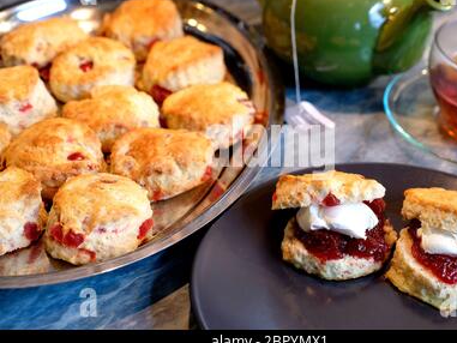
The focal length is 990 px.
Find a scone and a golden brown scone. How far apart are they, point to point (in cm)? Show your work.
Scone: at (449, 248), depth ≈ 55.9 cm
Golden brown scone: at (432, 284), depth ≈ 55.4 cm
Gap across the image ≈ 2.2 cm
Depth gap = 55.9 - 55.4 = 0.5 cm
Total distance = sqrt(gap across the image^2 + depth gap^2) = sqrt(2.2^2 + 0.5^2) = 2.3 cm
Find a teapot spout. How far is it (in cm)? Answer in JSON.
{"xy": [408, 31], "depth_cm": 70.0}
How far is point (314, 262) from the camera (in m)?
0.574
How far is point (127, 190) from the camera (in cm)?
60.4
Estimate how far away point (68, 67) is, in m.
0.724
